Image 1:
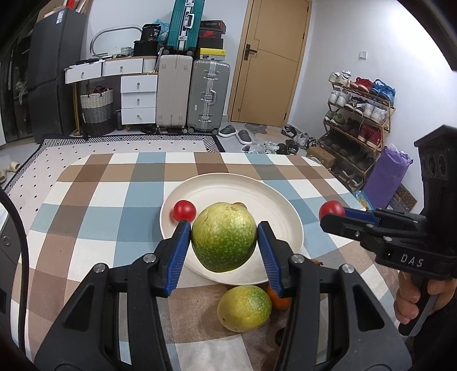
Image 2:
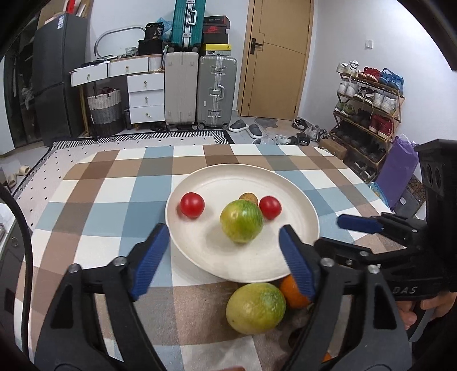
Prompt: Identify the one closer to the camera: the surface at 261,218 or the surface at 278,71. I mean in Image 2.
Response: surface at 261,218

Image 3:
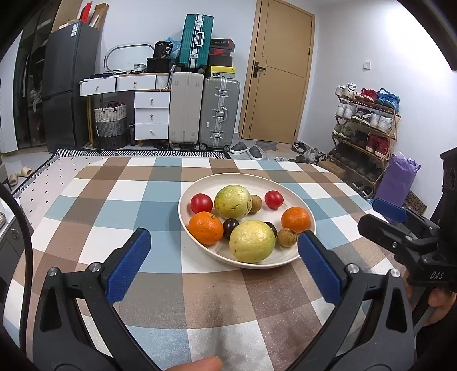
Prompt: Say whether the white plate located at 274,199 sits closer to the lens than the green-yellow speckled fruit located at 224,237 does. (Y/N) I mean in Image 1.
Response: N.

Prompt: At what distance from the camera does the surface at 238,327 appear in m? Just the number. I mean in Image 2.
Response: 0.11

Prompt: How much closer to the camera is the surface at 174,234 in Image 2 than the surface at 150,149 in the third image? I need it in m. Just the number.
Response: 1.68

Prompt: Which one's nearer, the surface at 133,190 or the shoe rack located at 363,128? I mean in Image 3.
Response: surface at 133,190

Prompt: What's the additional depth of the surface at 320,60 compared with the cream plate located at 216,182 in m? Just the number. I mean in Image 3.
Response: 1.88

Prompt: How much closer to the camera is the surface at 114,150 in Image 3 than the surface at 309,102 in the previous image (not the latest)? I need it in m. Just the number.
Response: 0.91

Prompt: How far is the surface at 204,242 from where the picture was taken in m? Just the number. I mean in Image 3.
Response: 0.21

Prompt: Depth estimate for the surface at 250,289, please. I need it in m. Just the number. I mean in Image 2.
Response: 0.13

